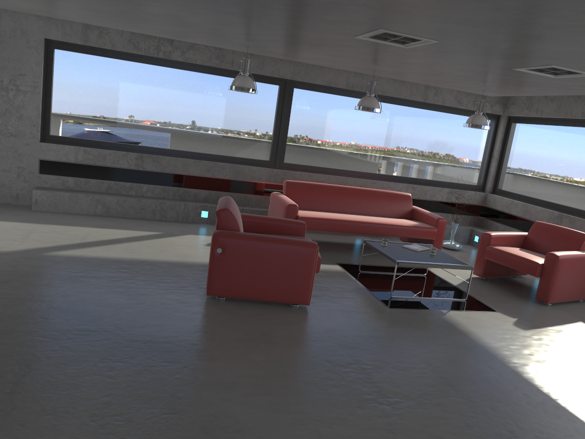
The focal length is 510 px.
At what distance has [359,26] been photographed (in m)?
4.22

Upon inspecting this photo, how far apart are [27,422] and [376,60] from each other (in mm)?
5126

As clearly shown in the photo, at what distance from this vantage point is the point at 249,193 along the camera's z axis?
8.57m

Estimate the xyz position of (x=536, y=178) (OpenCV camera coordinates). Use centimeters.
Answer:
(427, -72, 888)

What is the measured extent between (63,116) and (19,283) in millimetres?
3842

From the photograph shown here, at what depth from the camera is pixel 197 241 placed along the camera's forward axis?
6988 millimetres

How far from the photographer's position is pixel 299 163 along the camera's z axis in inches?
348

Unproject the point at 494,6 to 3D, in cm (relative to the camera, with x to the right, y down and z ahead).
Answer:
(123, -129, 307)

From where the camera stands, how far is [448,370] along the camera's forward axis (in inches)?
162

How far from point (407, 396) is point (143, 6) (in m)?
4.07

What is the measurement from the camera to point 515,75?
571 centimetres

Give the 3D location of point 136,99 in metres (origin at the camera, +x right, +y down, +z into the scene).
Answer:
(-2.44, -1.88, 7.91)

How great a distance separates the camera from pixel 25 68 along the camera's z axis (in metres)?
7.28

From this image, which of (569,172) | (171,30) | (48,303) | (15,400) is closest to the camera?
(15,400)

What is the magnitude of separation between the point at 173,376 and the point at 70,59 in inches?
233

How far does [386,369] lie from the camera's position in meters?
3.98

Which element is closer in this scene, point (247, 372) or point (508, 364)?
point (247, 372)

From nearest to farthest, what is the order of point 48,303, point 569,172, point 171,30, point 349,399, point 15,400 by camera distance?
point 15,400, point 349,399, point 48,303, point 171,30, point 569,172

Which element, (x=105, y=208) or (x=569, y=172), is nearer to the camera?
(x=105, y=208)

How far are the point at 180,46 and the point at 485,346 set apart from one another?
6.02 meters

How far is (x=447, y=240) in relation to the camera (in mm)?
8945

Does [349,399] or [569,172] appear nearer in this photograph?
[349,399]

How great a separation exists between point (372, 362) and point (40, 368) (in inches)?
95.1
